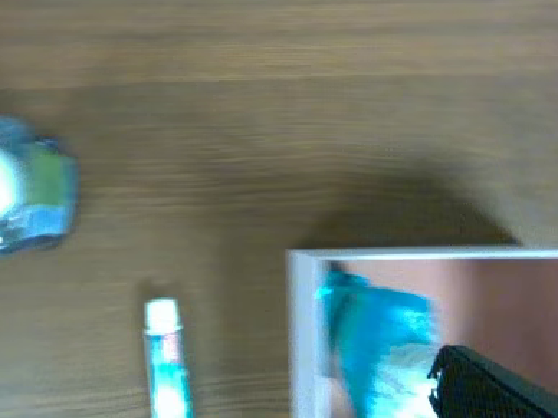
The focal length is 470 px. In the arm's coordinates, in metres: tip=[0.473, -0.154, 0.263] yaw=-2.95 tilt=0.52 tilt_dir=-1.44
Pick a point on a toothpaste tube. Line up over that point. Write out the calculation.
Toothpaste tube: pixel (171, 410)
Going straight down, the gripper lands at: (205, 275)
Error right in the image ≈ -0.025 m
Error up in the image ≈ -0.098 m
Image right, in the arm's axes = (cos(yaw), sin(yaw)) = (cos(-2.95), sin(-2.95)) = (-0.982, -0.190)
Image up, in the arm's axes = (-sin(yaw), cos(yaw)) = (0.190, -0.982)
Move = error right * image right + error up * image up = -0.025 * (-0.982, -0.190) + (-0.098) * (0.190, -0.982) = (0.006, 0.101) m
New position = tip + move = (0.473, -0.154) + (0.006, 0.101) = (0.479, -0.053) m
Distance to move = sqrt(0.006^2 + 0.101^2) = 0.101 m
Lined up to begin with (within 0.02 m)? 0.101 >= 0.02, so no
